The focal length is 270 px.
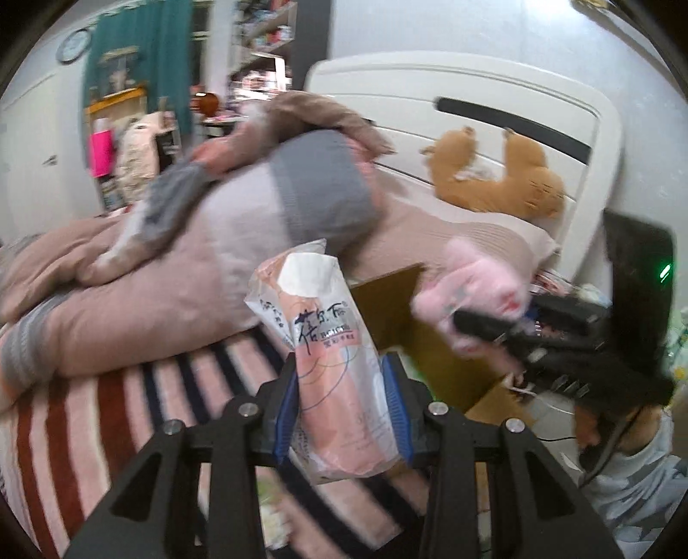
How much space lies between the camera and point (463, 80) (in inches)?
22.65

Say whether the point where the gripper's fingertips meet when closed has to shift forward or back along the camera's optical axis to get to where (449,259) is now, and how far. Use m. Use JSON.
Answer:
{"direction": "forward", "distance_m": 0.045}

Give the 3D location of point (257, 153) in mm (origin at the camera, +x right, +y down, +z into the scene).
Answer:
(-195, -316, 524)

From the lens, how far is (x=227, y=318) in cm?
38.8

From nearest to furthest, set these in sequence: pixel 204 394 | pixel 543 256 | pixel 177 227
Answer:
pixel 204 394 < pixel 177 227 < pixel 543 256

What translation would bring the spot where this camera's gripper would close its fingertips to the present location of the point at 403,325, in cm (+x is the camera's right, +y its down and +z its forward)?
(8.6, 1.3, 22.9)

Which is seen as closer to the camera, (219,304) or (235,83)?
(219,304)

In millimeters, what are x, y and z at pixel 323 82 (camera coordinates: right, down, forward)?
(-101, -1097, 1069)

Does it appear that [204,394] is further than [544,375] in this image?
Yes

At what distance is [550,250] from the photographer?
52.1 cm

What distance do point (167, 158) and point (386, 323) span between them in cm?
225.3

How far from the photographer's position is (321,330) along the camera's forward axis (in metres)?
0.106

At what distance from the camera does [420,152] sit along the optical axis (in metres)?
0.778

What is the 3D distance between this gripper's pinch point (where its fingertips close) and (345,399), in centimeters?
3.6

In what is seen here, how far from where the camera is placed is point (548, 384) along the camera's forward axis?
97 mm

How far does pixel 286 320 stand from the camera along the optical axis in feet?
0.372

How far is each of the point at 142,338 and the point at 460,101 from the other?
3.307ft

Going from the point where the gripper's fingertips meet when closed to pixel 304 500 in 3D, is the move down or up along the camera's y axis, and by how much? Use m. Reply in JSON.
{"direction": "down", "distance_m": 0.208}

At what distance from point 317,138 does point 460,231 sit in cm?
41.4

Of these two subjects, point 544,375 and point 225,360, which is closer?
point 544,375

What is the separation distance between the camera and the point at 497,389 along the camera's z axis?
0.241m

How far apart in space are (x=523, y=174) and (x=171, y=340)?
82.9 centimetres

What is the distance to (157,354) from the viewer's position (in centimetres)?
33.9

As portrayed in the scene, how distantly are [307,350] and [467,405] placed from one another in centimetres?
29.6

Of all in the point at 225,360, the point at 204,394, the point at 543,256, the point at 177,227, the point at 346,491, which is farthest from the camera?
the point at 543,256

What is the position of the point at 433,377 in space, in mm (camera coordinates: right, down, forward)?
(126, 121, 340)

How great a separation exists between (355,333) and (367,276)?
0.426 meters
